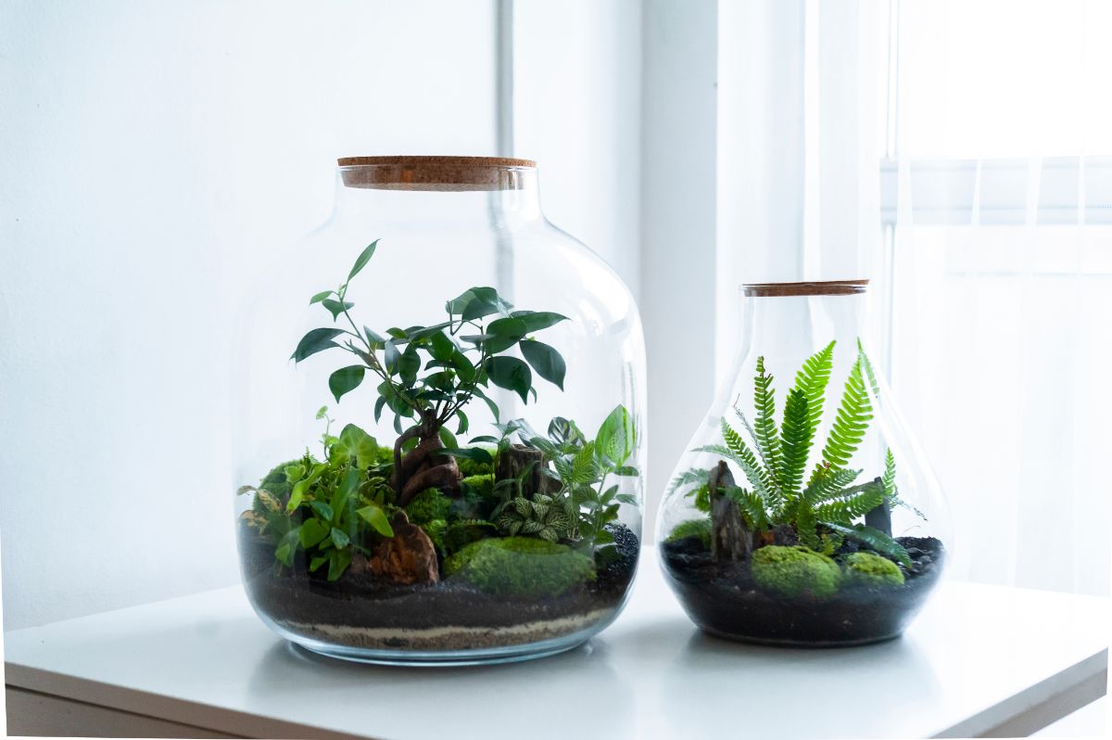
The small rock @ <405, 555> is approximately 0.05 m in width.
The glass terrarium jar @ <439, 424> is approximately 0.29 m in width.
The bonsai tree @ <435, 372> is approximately 0.19 m in width.
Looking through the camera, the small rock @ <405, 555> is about 1.26 m away.
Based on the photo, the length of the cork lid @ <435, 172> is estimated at 0.14 m.
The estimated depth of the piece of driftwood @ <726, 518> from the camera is 1.34 m.
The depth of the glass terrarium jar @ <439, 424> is 1.31 m.
